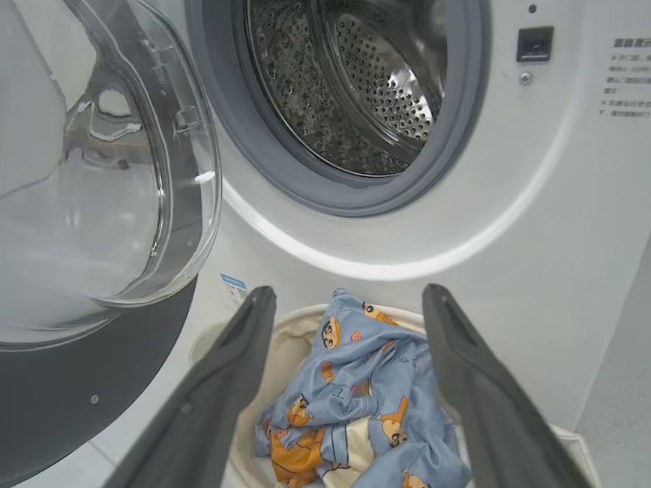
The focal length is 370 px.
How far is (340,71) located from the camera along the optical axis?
844mm

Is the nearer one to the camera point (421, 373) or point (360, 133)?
point (421, 373)

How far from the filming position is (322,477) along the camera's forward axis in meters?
0.358

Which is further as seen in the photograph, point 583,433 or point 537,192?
point 583,433

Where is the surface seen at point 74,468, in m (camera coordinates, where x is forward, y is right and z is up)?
(0.618, -0.431, -0.385)

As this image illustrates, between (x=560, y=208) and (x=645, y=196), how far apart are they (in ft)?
0.192

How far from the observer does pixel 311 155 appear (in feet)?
1.910

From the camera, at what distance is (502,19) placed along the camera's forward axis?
279mm

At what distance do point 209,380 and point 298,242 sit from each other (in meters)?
0.492

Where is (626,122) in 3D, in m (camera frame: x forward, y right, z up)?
(0.246, 0.210, 0.086)

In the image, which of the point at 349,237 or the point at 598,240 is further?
the point at 349,237

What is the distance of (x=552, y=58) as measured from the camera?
0.270 m

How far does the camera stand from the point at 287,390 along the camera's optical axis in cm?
43.5

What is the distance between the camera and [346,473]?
35.8 centimetres

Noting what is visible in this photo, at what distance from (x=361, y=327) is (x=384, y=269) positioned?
8.7 centimetres

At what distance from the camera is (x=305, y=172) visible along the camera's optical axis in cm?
54.5

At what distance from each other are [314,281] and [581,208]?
1.219 feet
